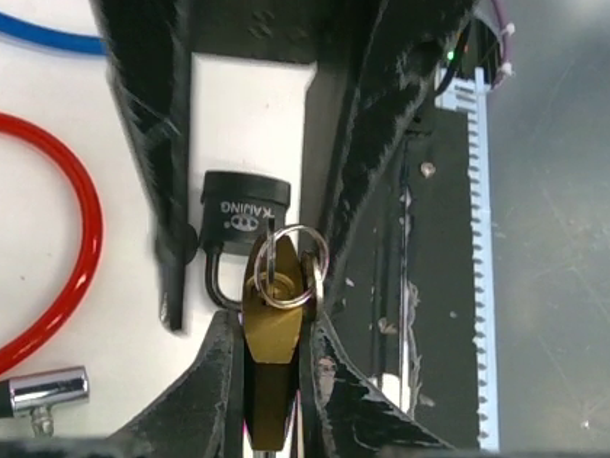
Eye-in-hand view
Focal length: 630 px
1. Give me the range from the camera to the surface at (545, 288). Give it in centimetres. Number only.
46
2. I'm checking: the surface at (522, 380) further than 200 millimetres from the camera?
yes
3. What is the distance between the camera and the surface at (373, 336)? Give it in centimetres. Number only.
41
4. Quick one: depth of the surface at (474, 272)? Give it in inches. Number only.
18
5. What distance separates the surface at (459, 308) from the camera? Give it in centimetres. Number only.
43
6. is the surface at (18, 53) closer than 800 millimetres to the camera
yes
